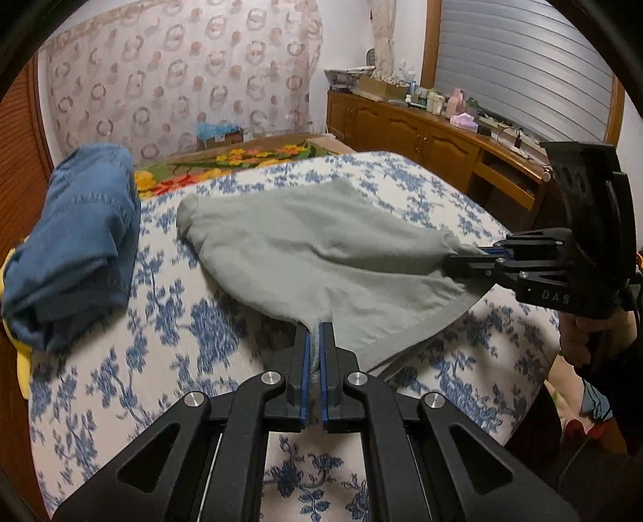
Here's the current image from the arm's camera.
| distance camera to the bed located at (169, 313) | 19 cm |
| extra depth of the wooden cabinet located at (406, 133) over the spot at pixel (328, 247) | 113 cm |
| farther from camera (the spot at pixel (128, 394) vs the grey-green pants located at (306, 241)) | The grey-green pants located at (306, 241) |
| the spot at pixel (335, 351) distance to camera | 10 cm |
